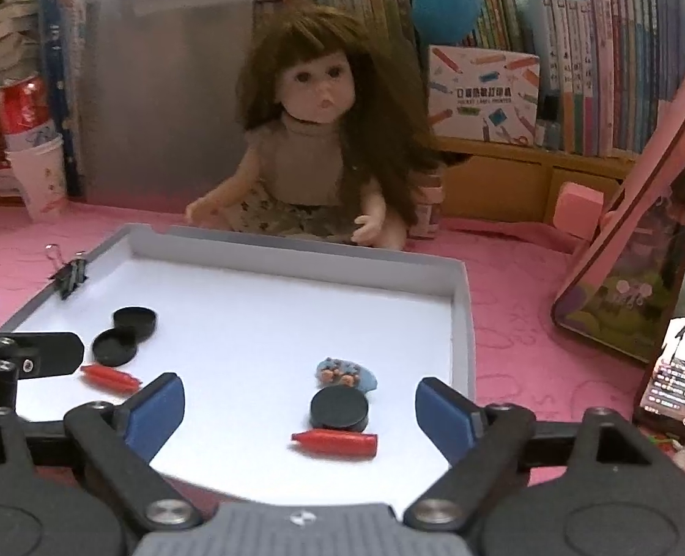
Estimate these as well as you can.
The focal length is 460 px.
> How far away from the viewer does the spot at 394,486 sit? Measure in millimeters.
219 millimeters
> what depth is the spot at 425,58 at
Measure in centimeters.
42.9 centimeters
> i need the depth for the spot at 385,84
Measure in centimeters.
37.2 centimeters
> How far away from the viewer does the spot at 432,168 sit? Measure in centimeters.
41.9 centimeters
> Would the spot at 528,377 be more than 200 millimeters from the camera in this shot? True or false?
true
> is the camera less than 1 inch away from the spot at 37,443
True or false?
false
